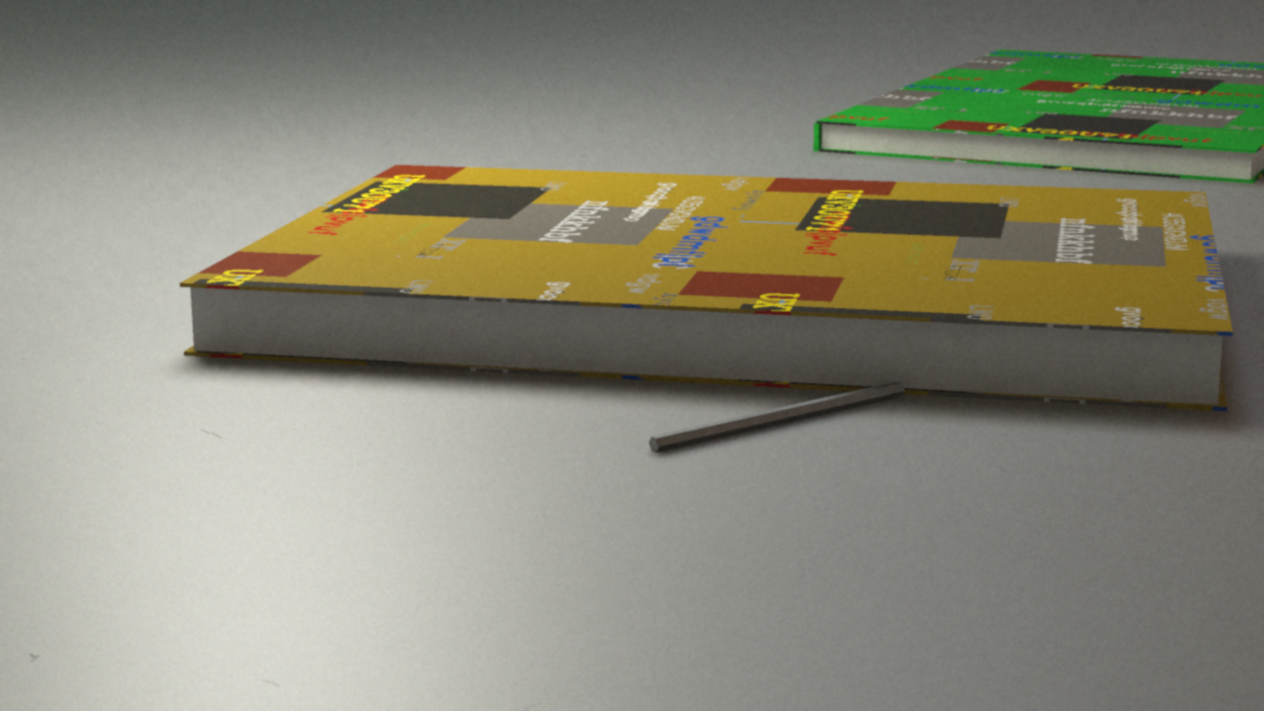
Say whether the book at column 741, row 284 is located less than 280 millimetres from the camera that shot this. Nope.
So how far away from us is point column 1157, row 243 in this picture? About 558 millimetres.
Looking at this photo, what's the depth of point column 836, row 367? About 493 millimetres.
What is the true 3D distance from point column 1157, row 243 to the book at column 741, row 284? About 117 millimetres.
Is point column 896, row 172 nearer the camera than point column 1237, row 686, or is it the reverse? Point column 1237, row 686.
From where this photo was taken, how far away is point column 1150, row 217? About 590 millimetres.
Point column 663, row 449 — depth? About 449 millimetres.
